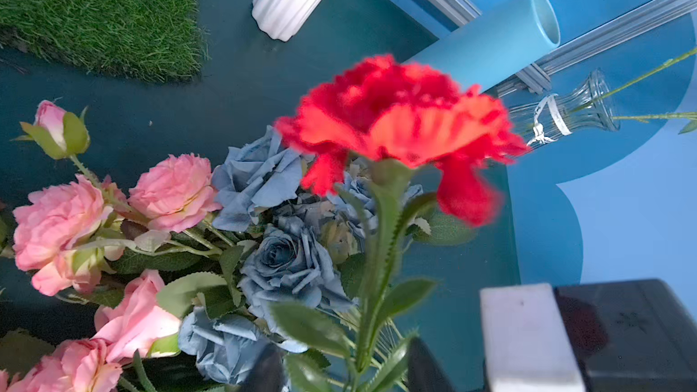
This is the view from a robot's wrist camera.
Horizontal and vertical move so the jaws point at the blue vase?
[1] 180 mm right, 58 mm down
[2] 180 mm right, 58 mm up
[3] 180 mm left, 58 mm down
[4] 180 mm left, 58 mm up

2

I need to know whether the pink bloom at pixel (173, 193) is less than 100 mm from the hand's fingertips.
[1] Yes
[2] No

2

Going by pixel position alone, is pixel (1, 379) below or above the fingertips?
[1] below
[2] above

1

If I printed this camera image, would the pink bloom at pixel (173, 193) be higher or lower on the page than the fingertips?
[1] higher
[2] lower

1

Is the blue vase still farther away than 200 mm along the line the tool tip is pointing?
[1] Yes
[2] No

1

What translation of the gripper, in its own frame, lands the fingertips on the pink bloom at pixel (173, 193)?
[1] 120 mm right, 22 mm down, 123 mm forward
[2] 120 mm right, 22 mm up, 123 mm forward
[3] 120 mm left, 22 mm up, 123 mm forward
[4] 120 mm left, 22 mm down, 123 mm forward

4

